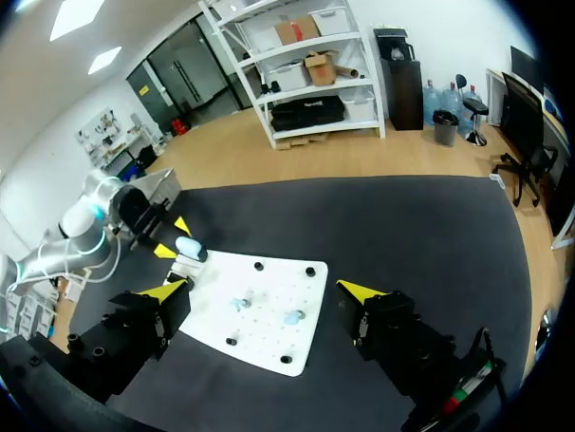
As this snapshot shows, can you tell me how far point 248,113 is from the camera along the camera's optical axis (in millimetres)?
3212

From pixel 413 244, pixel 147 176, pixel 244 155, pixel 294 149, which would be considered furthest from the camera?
pixel 244 155

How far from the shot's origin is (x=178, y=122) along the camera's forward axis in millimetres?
3614

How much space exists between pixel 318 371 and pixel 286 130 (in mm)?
2052

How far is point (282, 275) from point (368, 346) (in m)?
0.221

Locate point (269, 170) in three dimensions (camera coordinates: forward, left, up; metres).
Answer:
(1.807, 0.158, 0.418)

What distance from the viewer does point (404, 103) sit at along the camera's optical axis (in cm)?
140.2

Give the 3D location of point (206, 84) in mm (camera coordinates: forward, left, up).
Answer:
(3077, 1522, 2571)

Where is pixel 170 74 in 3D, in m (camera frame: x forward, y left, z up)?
(2.815, 2.311, 2.916)

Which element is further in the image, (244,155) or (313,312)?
(244,155)

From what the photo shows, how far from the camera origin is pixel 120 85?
2622mm

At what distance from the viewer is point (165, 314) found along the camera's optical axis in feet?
0.223

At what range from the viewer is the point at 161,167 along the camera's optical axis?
9.573ft

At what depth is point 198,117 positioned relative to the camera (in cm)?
365.2

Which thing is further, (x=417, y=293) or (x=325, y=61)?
(x=325, y=61)

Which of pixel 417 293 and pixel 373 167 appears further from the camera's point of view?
pixel 373 167

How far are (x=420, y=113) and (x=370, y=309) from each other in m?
2.083

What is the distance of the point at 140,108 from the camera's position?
10.809 ft

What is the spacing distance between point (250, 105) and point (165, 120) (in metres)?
2.196

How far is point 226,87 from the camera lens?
3159 mm

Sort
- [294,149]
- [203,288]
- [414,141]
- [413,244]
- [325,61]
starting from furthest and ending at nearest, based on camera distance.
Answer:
[294,149] > [414,141] > [325,61] > [203,288] > [413,244]

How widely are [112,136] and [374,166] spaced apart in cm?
466.0

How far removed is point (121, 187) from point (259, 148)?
199.3cm
